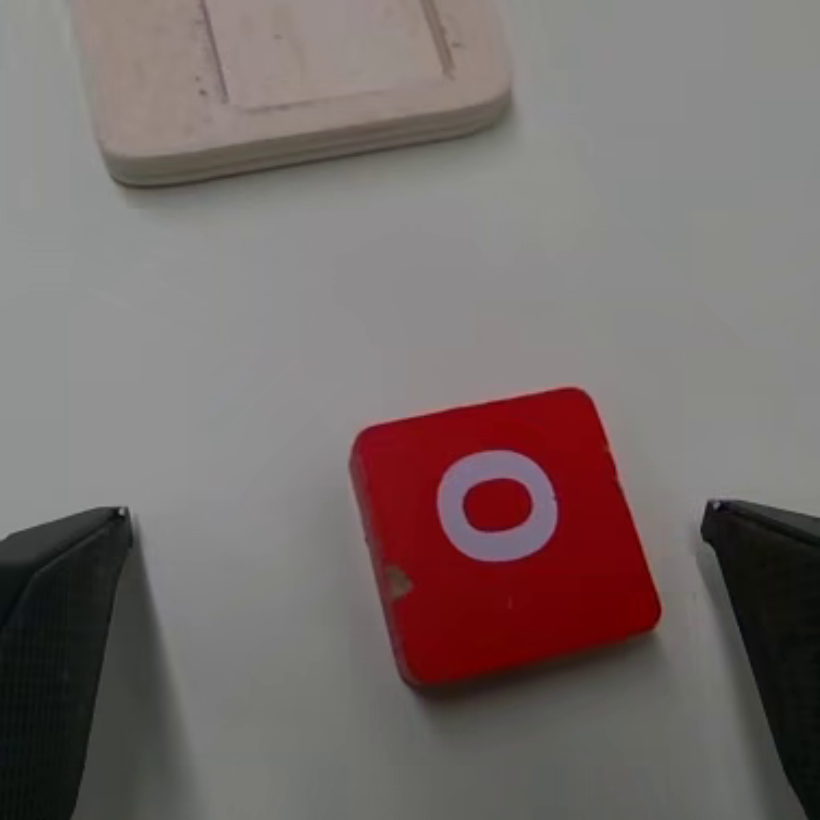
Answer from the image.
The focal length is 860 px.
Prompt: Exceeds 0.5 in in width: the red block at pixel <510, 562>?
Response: yes

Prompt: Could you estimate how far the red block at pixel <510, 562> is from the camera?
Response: It's about 3.7 in away.

